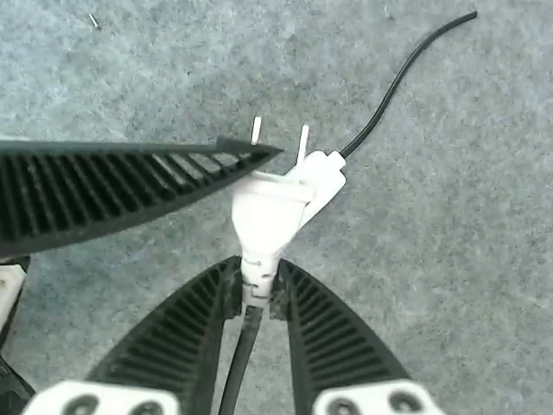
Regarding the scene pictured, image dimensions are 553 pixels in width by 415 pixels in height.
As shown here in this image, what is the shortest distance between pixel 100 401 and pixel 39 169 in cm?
4.6

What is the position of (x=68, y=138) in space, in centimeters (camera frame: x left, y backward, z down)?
(13.4, -24.2, -4.3)

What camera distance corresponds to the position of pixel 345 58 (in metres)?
0.254

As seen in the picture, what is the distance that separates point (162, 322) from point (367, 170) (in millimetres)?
196

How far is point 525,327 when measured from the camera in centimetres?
29.0

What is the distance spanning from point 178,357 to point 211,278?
0.032 m

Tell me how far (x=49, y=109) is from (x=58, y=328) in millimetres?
139

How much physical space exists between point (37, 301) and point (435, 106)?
0.950 feet

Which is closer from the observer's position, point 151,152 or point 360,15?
point 151,152

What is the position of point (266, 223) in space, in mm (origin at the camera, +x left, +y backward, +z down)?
(5, -102, 4)

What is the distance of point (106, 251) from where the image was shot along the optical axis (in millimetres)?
251

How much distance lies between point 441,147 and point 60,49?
0.822 ft

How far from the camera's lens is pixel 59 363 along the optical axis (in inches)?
10.06

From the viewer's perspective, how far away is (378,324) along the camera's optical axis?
277 mm

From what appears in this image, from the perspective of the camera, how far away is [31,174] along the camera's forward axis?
76mm

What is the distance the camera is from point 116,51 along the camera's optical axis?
23.9cm

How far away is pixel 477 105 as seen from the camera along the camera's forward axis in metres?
0.267

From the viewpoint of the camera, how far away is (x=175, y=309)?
0.333 feet

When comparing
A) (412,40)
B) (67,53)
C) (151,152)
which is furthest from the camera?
(412,40)

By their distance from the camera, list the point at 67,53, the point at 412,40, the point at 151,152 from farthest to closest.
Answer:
the point at 412,40
the point at 67,53
the point at 151,152

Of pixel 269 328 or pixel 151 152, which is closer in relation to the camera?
pixel 151 152

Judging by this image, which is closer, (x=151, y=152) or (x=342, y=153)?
(x=151, y=152)

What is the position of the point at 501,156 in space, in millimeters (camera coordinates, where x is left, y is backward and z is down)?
(-151, -273, -36)
